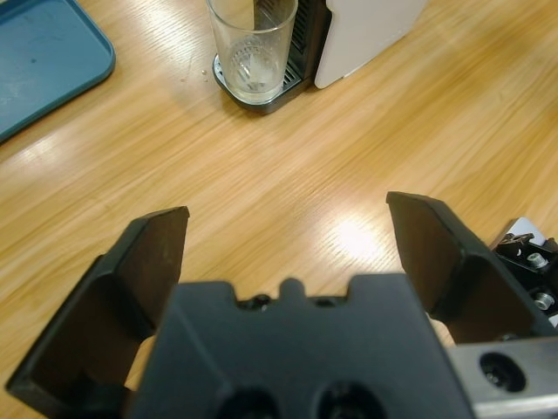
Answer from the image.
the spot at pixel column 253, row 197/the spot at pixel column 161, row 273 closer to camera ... the spot at pixel column 161, row 273
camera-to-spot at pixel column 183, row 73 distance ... 11.9 inches
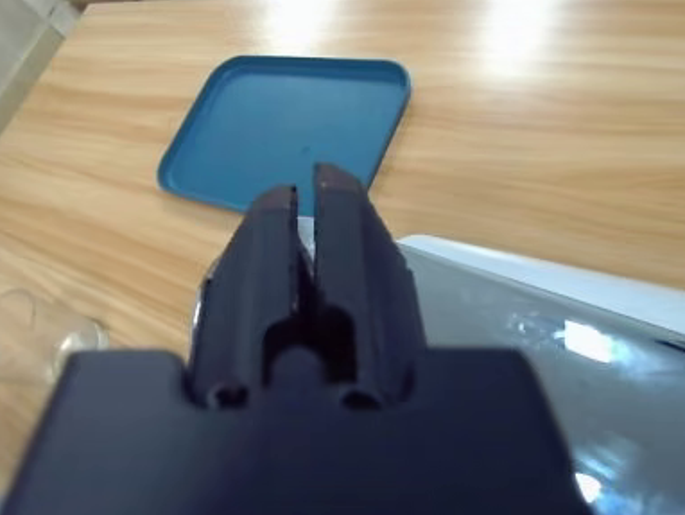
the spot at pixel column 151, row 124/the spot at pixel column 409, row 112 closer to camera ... the spot at pixel column 409, row 112
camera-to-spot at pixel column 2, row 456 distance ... 18.1 inches
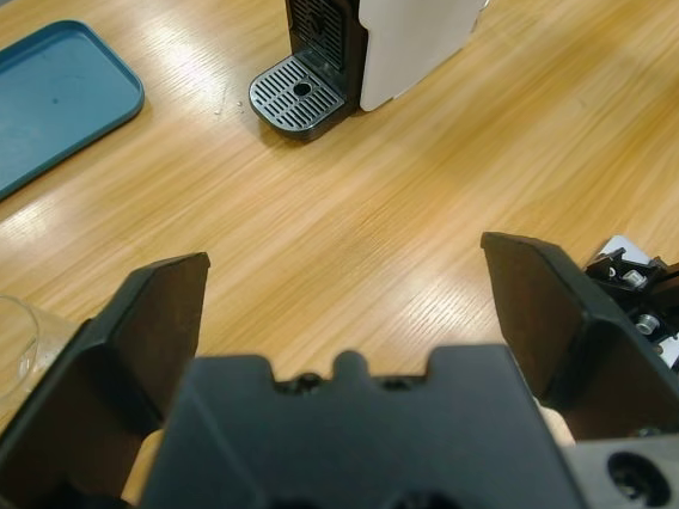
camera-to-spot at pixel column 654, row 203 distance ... 15.3 inches
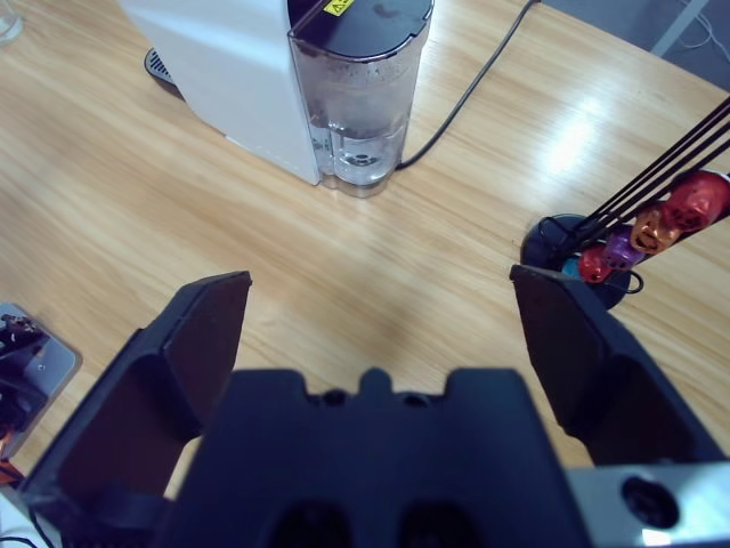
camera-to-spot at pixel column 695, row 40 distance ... 58.8 inches
